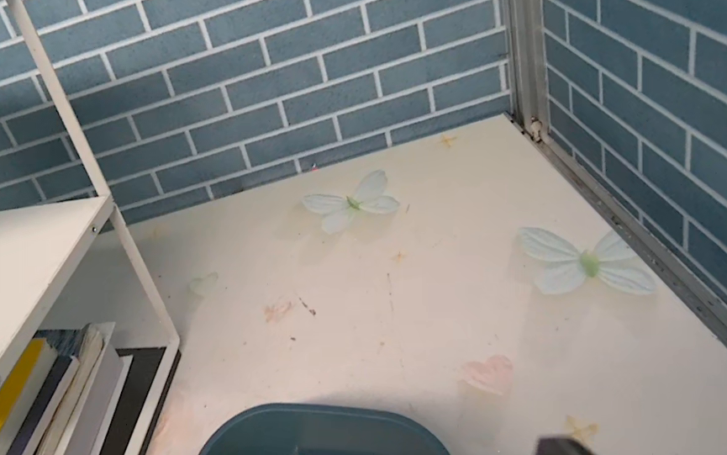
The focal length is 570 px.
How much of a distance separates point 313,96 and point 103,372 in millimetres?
402

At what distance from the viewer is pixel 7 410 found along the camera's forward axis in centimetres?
37.6

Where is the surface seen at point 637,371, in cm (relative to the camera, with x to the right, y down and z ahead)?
(18.6, 9.0, 46.9)

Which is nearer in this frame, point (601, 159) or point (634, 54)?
point (634, 54)

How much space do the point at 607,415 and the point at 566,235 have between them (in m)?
0.173

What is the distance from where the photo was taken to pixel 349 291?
1.850 feet

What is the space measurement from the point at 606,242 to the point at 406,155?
0.786ft

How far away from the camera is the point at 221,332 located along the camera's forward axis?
0.548 metres

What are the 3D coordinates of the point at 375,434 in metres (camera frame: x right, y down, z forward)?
(0.002, 0.120, 0.392)

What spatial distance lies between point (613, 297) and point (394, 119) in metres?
0.344

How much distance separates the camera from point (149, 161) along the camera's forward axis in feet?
2.376

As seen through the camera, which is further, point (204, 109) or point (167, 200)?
point (167, 200)

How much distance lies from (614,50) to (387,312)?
313mm

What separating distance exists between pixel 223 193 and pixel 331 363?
0.350 meters

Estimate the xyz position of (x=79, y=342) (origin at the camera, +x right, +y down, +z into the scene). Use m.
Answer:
(-0.240, 0.092, 0.456)

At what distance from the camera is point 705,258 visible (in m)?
0.561

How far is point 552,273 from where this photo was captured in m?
0.546

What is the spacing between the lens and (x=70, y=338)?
1.533ft

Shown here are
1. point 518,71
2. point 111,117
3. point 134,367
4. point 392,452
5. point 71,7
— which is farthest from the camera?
point 518,71

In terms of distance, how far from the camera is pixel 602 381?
466 mm

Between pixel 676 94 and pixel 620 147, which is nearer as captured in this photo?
pixel 676 94

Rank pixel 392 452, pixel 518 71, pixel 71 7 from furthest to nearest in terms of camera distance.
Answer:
pixel 518 71 > pixel 71 7 > pixel 392 452

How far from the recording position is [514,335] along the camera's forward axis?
0.505 meters
